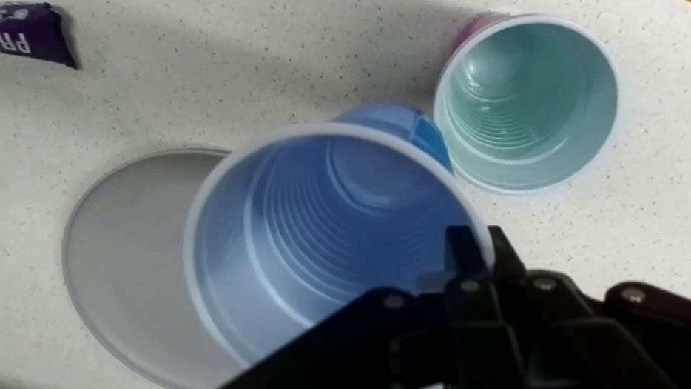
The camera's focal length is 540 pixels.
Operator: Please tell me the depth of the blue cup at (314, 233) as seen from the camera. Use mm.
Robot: 233 mm.
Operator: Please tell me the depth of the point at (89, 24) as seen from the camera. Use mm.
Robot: 405 mm.
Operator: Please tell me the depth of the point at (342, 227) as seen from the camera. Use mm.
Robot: 244 mm.
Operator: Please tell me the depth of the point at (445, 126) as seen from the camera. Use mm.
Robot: 285 mm.
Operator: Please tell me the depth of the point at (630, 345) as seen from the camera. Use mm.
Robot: 95 mm.
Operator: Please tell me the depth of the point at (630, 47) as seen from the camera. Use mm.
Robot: 363 mm.
